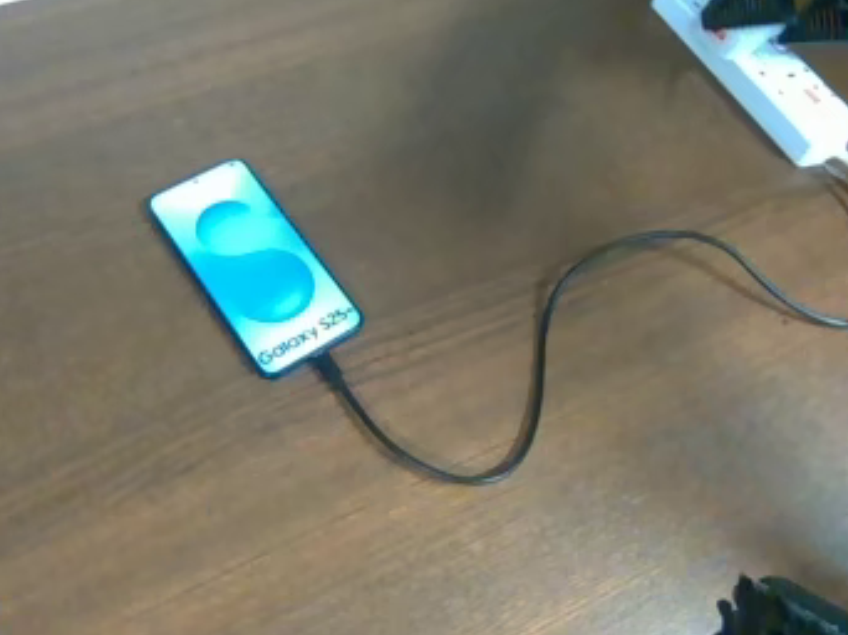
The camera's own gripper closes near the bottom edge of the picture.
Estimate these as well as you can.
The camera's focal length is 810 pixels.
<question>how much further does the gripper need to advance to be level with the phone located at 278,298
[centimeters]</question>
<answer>40.2 centimetres.</answer>
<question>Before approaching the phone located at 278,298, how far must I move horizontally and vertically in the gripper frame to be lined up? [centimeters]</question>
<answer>Left 5.9 centimetres; down 13.8 centimetres.</answer>
